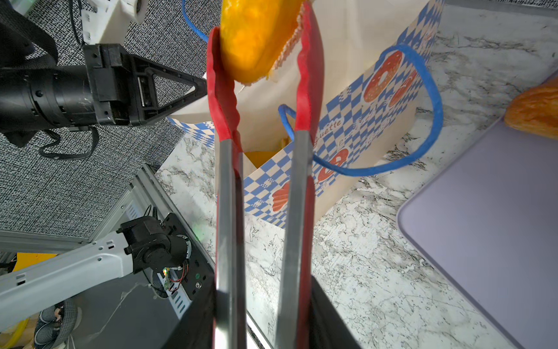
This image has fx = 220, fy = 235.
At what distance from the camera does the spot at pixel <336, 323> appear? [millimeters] 68 mm
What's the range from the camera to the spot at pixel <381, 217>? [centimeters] 39.1 cm
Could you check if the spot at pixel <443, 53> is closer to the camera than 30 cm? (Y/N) N
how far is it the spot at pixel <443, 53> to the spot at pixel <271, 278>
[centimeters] 53.1 cm
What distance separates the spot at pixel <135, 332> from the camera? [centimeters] 48.7 cm
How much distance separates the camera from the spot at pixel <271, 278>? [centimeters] 42.2 cm
